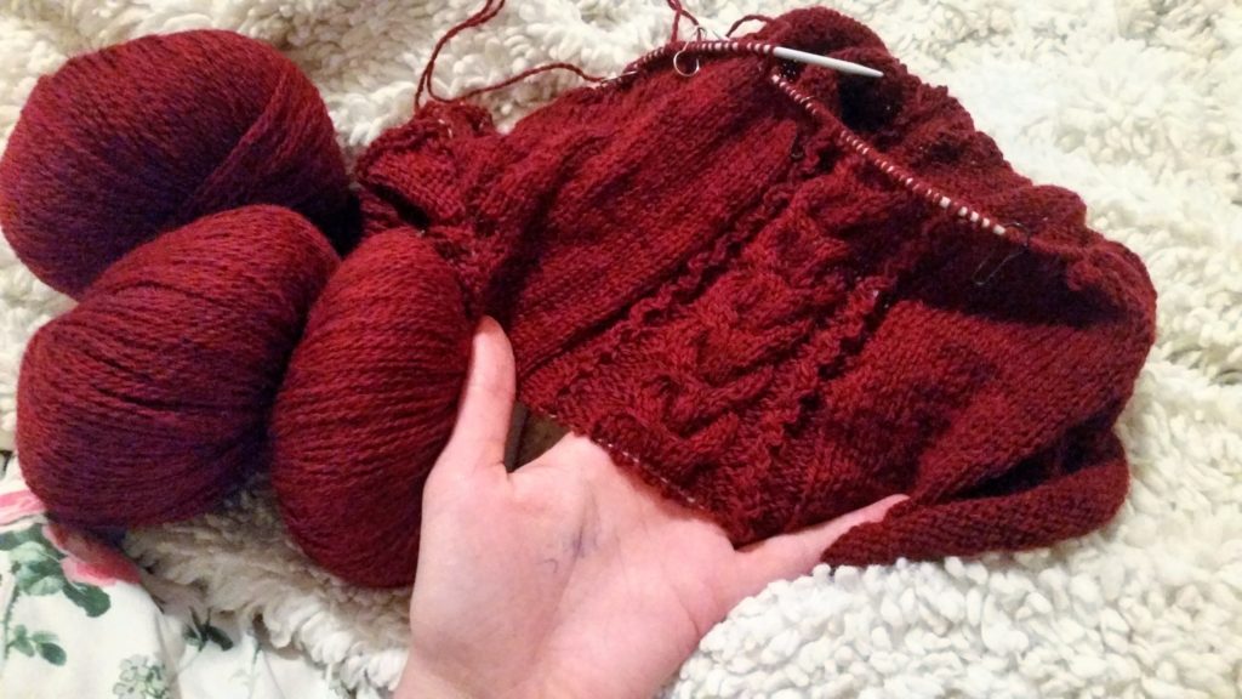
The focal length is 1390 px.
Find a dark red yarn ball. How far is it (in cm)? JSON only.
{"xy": [370, 408], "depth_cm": 54.2}
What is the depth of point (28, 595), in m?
0.553
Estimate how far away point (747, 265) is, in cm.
61.0
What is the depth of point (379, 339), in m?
0.543
